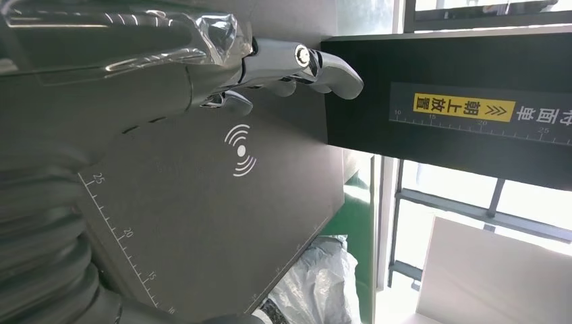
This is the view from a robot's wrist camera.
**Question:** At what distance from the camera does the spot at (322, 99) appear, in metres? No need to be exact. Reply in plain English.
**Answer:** The range from the camera to the spot at (322, 99) is 0.39 m.

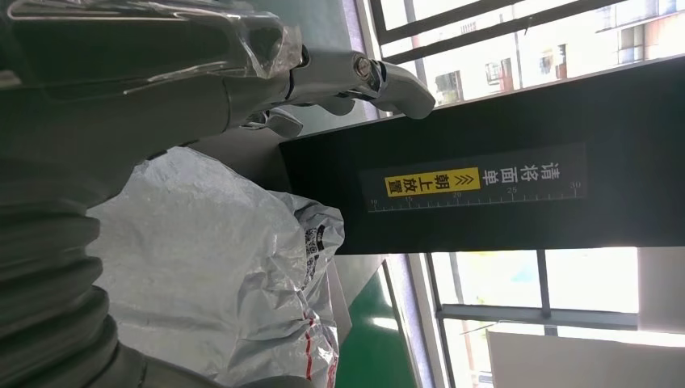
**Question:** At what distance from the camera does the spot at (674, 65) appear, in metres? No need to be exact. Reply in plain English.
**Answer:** The range from the camera to the spot at (674, 65) is 0.23 m.

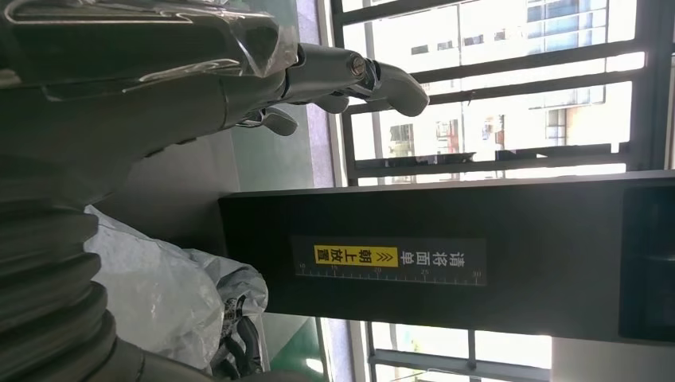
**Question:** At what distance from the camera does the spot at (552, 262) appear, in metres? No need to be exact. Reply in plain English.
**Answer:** The range from the camera to the spot at (552, 262) is 0.29 m.

